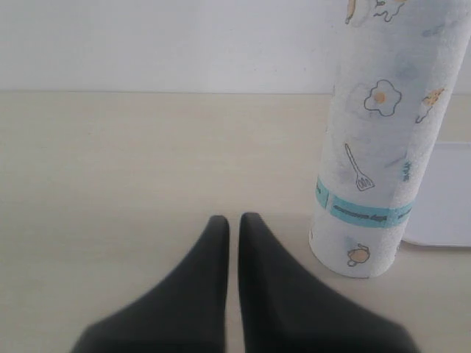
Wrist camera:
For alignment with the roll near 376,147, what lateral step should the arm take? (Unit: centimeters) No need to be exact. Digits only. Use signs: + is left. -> -10
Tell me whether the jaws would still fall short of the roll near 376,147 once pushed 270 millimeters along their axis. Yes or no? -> no
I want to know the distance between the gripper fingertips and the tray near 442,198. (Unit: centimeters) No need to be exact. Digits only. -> 38
